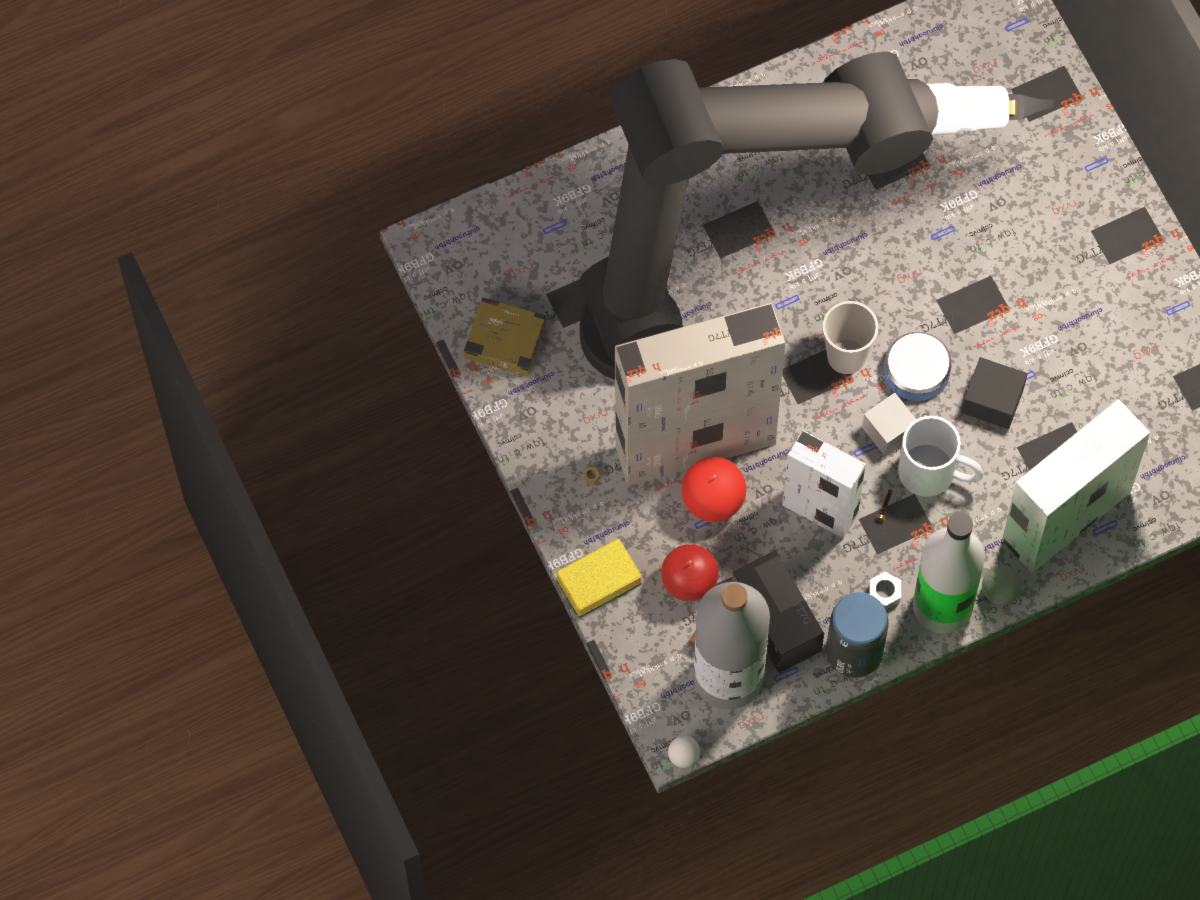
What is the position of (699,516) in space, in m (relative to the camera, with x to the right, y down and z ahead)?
(0.125, 0.084, 5.412)

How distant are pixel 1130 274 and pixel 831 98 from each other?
2.311 ft

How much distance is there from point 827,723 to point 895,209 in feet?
2.71

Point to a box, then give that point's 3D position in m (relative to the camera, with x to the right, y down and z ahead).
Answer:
(1075, 486), at (0.579, 0.044, 5.236)

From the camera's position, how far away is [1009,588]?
17.610 ft

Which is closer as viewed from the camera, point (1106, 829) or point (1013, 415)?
point (1106, 829)

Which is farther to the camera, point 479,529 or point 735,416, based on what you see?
point 479,529

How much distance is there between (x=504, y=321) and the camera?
5.52 meters

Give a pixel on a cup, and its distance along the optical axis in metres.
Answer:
(849, 335), 5.522 metres

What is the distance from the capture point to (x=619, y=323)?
5.40m

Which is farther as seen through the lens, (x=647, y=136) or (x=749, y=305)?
(x=749, y=305)

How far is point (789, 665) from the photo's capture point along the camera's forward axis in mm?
5369

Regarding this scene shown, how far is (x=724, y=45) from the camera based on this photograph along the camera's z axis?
6413mm

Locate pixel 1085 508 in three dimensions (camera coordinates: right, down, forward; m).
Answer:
(0.603, 0.073, 5.344)

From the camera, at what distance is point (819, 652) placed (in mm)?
5386

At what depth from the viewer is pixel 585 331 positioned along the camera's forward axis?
5.50 meters

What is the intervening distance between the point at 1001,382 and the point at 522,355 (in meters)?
0.61

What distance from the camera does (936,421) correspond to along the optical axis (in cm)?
540.1

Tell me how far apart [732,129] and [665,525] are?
0.67m
